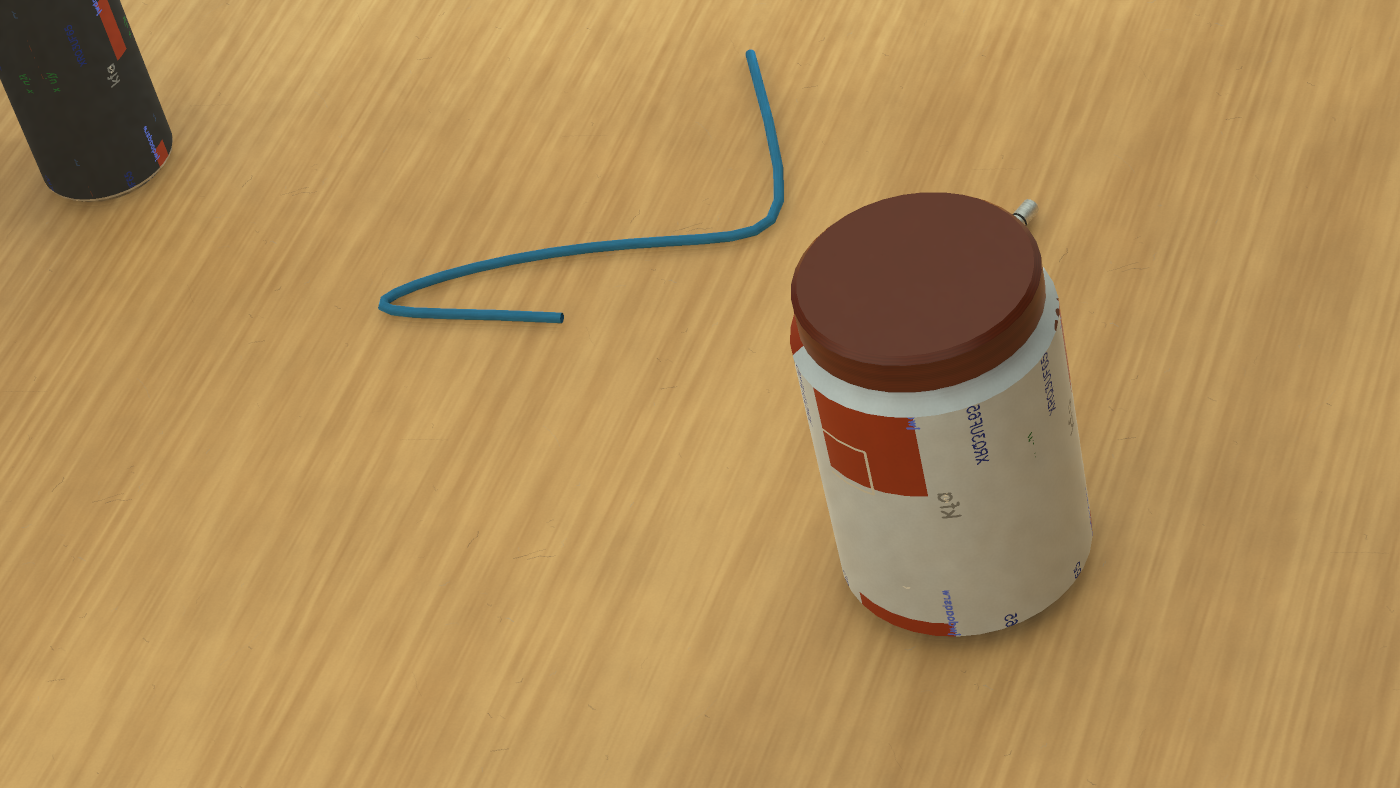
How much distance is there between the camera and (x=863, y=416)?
3.088 feet

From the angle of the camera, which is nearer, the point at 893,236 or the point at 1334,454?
the point at 893,236

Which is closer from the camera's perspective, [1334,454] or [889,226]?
[889,226]

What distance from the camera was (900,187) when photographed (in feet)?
3.830

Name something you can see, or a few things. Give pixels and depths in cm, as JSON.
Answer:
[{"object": "jar", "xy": [941, 413], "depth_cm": 93.3}]

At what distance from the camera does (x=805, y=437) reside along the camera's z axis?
1.085 meters

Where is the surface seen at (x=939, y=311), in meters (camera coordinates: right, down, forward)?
(0.070, -0.024, 0.935)

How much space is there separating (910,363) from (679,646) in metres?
0.153

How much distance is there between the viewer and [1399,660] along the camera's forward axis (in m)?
0.970

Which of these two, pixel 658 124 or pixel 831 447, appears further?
pixel 658 124

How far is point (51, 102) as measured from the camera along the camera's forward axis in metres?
1.210

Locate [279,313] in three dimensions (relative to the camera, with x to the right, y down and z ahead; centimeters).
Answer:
(-15.5, -3.0, 118.2)

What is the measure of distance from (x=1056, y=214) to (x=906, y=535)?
0.209 meters

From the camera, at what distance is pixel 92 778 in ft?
3.396

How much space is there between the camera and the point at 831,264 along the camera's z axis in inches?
37.73

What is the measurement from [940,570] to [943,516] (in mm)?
24

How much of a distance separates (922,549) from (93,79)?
0.412m

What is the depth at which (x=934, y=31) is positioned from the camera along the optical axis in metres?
1.228
